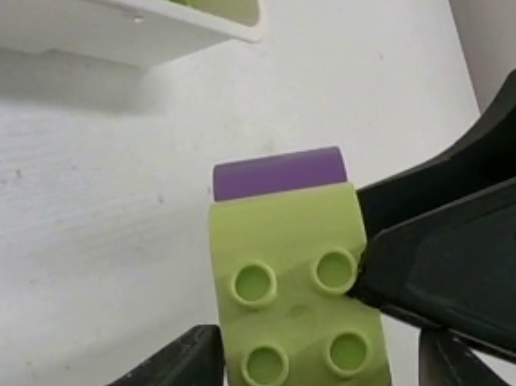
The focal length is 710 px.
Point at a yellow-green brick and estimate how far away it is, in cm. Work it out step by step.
Pixel: (304, 343)
Edge pixels: (219, 309), (346, 289)
Apparent span = sqrt((346 - 219)^2 + (309 - 289)^2) = 129 px
True span ≈ 2.5 cm
Distance from the camera = focal length * true span / apparent span = 710 * 2.5 / 129 = 13.8 cm
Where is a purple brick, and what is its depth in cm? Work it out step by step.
Pixel: (291, 172)
Edge pixels: (213, 183), (343, 163)
Apparent span = sqrt((343 - 213)^2 + (183 - 163)^2) = 132 px
True span ≈ 2.9 cm
Distance from the camera = focal length * true span / apparent span = 710 * 2.9 / 132 = 15.6 cm
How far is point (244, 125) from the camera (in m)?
0.378
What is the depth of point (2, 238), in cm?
25.1
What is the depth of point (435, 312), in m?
0.141
